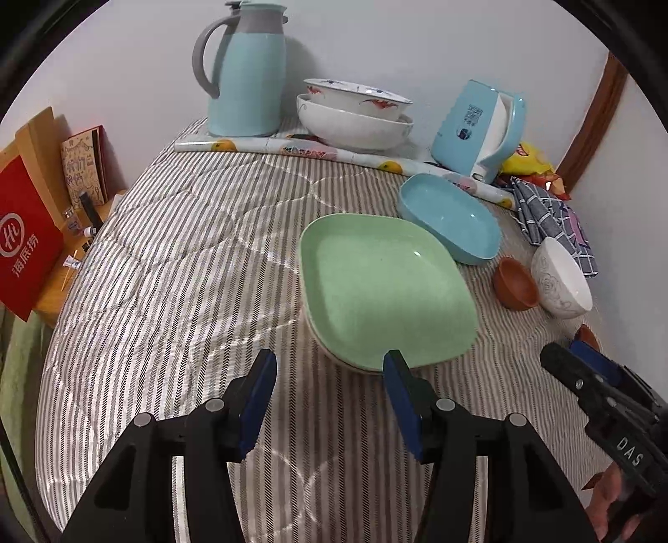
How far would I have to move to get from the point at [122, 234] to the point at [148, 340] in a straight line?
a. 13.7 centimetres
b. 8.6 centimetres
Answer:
a. 13.7 centimetres
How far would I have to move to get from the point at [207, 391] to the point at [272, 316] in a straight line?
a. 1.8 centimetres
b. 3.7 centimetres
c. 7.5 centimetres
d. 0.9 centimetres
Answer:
c. 7.5 centimetres
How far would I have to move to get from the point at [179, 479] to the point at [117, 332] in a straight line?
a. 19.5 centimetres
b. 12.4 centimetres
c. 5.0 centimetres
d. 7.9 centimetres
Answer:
b. 12.4 centimetres
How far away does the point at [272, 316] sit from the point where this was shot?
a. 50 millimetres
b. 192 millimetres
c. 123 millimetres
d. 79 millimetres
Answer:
b. 192 millimetres
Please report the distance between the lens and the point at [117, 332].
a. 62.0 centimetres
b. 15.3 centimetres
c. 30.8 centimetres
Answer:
b. 15.3 centimetres
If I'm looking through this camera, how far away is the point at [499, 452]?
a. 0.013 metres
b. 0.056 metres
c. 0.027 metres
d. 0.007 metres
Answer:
b. 0.056 metres
